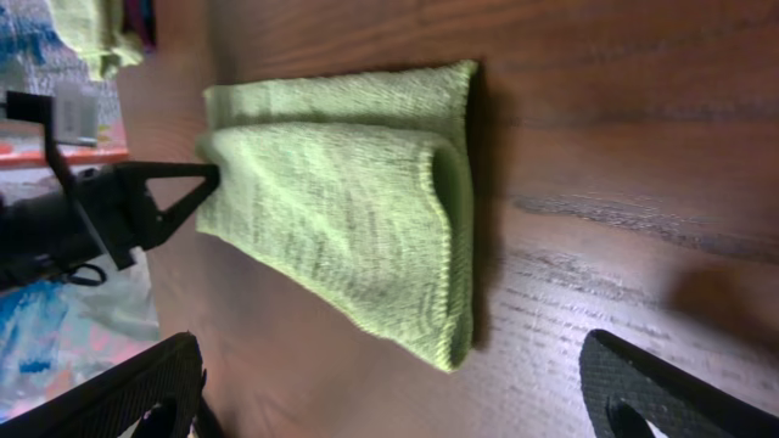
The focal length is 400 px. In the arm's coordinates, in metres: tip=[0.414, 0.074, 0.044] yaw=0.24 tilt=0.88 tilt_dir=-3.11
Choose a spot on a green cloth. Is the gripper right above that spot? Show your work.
Green cloth: at (342, 200)
Where the gripper would land: (523, 292)
Offset right in the picture ≈ -0.090 m
Offset up in the picture ≈ 0.017 m
Picture right, in the arm's axes = (cos(yaw), sin(yaw)) = (cos(0.24), sin(0.24)) = (0.971, 0.238)
Picture up, in the arm's axes = (-sin(yaw), cos(yaw)) = (-0.238, 0.971)
Move = offset right * picture right + offset up * picture up = -0.090 * (0.971, 0.238) + 0.017 * (-0.238, 0.971) = (-0.091, -0.005) m
New position = tip + move = (0.414, 0.074) + (-0.091, -0.005) = (0.323, 0.069) m
Length of the move = sqrt((-0.091)^2 + (-0.005)^2) = 0.091 m
Lined up (within 0.02 m)? 0.091 >= 0.02, so no
